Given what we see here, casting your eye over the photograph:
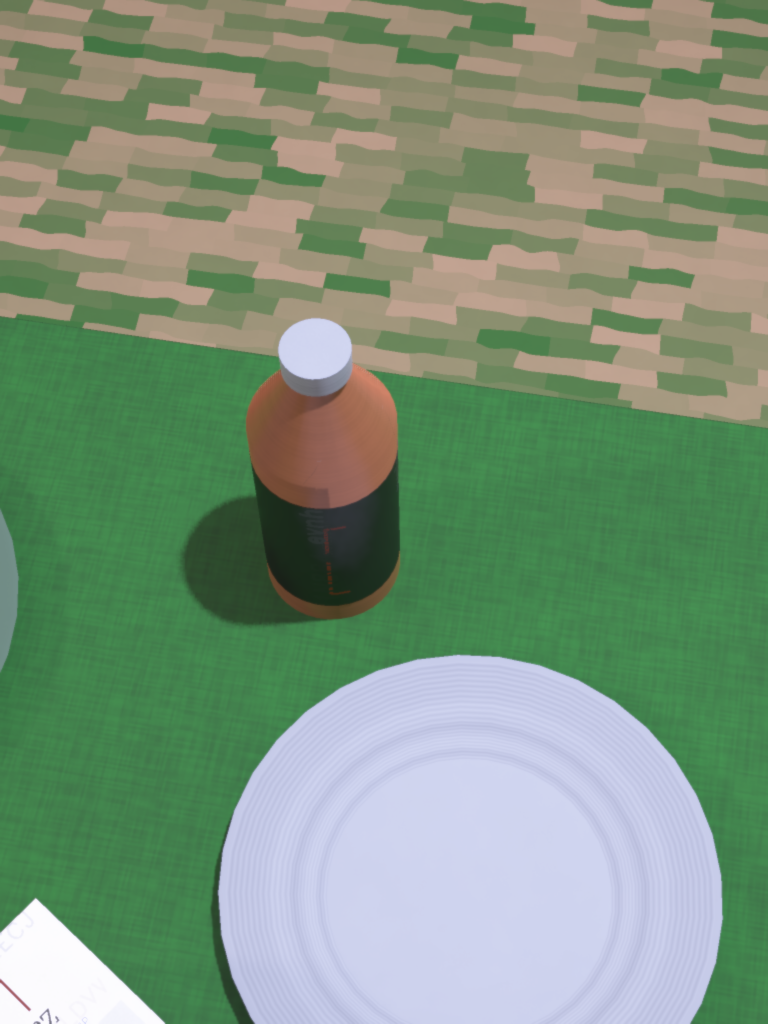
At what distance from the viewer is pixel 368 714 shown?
34.08 inches

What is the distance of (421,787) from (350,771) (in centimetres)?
3.4

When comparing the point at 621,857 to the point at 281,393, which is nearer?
the point at 281,393

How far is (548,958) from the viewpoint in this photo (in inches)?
32.18

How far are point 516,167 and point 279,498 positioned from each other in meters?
1.482

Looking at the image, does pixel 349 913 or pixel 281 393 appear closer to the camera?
pixel 281 393

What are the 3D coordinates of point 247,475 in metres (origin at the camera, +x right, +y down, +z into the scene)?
(-0.070, -0.019, 0.945)

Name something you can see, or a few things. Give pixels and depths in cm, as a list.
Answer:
- bottle (326, 475): 78.7 cm

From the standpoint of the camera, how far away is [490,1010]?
2.647 ft

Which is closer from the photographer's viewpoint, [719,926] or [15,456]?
[719,926]

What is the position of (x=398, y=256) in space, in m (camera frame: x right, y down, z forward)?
(0.017, -0.299, 2.159)

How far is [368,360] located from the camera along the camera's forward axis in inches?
82.26

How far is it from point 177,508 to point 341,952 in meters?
0.244

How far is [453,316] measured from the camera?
2.117 meters

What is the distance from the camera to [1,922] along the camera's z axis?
32.83 inches

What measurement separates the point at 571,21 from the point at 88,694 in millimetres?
1653

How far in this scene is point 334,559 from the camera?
849mm

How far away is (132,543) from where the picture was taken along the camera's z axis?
92.7cm
